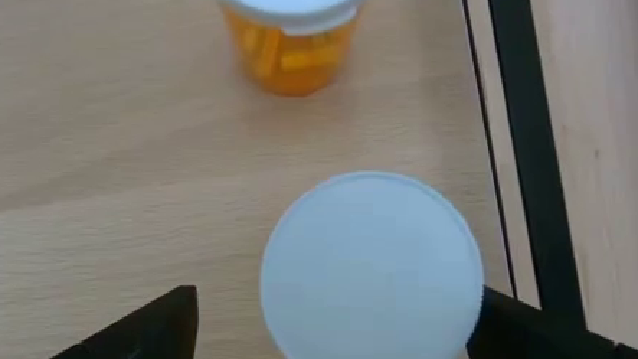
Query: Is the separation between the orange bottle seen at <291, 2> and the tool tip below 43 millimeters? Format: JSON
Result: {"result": false}
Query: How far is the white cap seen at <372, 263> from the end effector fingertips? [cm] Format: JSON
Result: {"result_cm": 2.4}
